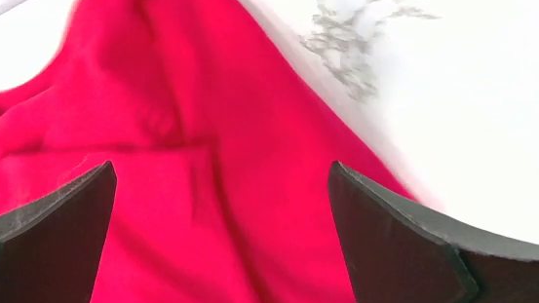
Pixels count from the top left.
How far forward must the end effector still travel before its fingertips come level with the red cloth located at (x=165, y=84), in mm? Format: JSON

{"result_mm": 84}

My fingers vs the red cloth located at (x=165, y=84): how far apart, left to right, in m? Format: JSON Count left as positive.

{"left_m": 0.033}

